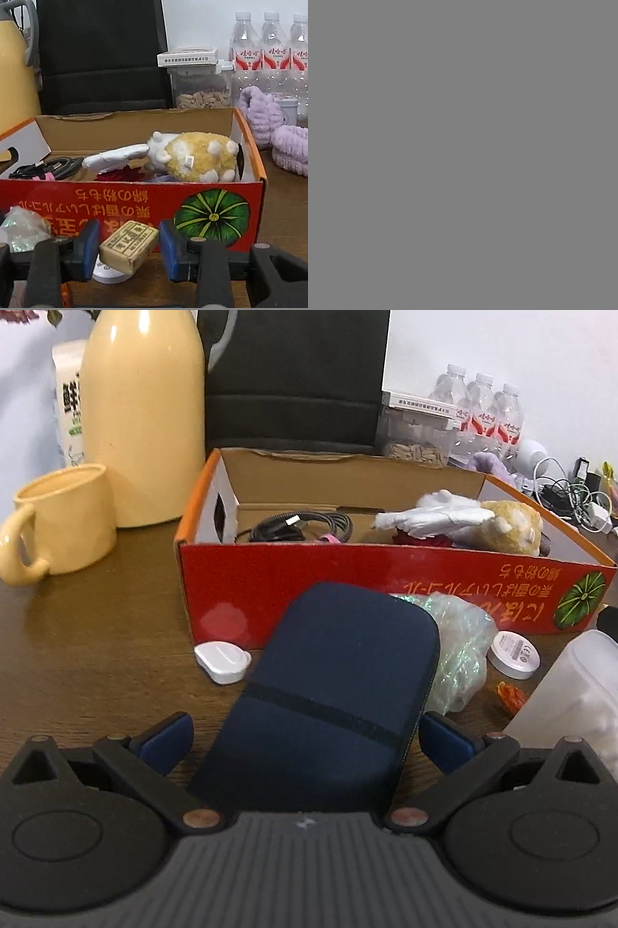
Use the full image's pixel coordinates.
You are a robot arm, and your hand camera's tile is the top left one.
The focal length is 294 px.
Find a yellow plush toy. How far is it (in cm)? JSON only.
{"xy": [192, 160], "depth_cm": 26.9}
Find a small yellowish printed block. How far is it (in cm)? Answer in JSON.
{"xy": [127, 247], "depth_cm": 12.7}
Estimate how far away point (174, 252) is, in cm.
10.1
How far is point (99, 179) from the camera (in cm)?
32.0
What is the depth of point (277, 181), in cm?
33.0
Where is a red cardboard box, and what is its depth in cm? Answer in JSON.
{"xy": [90, 200], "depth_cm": 23.3}
